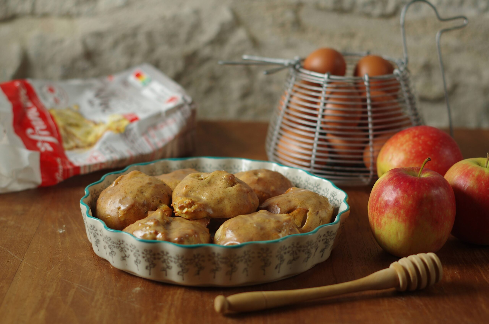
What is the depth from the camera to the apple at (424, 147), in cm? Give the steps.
Edge pixels: (376, 159), (462, 156)
Actual size across the line of sight ≈ 8.3 cm
Apparent size = √((462 - 376)² + (159 - 156)²) = 86 px
Focal length ≈ 1010 px
Depth = focal length · actual size / apparent size = 1010 · 8.3 / 86 = 97.5 cm
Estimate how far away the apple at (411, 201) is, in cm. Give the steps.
Edge pixels: (428, 157), (428, 252)
Actual size across the line of sight ≈ 8.0 cm
Apparent size = 252 - 157 = 95 px
Depth = focal length · actual size / apparent size = 1010 · 8.0 / 95 = 85.1 cm
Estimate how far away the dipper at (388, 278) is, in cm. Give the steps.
Edge pixels: (215, 311), (442, 265)
Actual size across the line of sight ≈ 17.6 cm
Apparent size = √((442 - 215)² + (311 - 265)²) = 232 px
Depth = focal length · actual size / apparent size = 1010 · 17.6 / 232 = 76.6 cm
